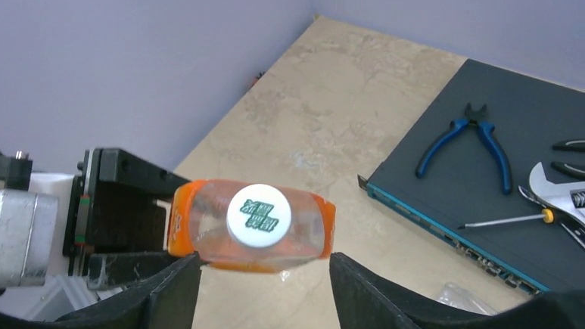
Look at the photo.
**Rebuilding this photo as paper cutout layers, should the squat orange-label bottle near (258, 228) be placed behind the yellow-handled screwdriver near (546, 216)?**
No.

**Would the squat orange-label bottle near (258, 228) have to move leftward in the image to sit directly above or below the yellow-handled screwdriver near (546, 216)?**
No.

**Would a stick that only spans the distance from the camera to the yellow-handled screwdriver near (546, 216) be long enough to touch the squat orange-label bottle near (258, 228) from the camera?**
Yes.

